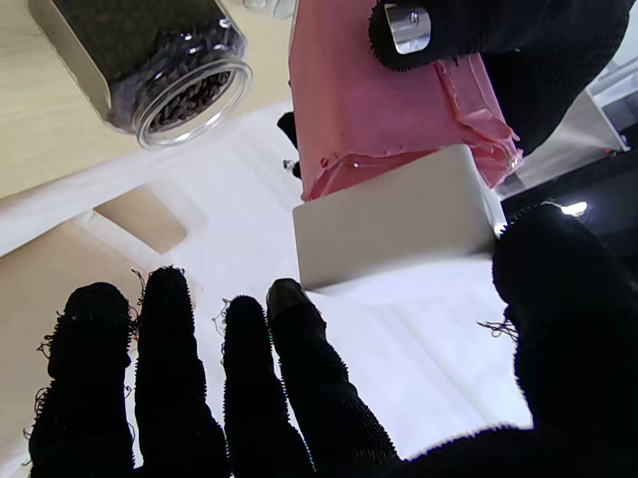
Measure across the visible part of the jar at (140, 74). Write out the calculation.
Physical size ≈ 12.0 cm
Opposite edges: (72, 74), (251, 74)
Size in the image = 251 - 72 = 179 px
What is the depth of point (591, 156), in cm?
259.4
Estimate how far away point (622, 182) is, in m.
3.38
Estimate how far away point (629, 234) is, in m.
3.14
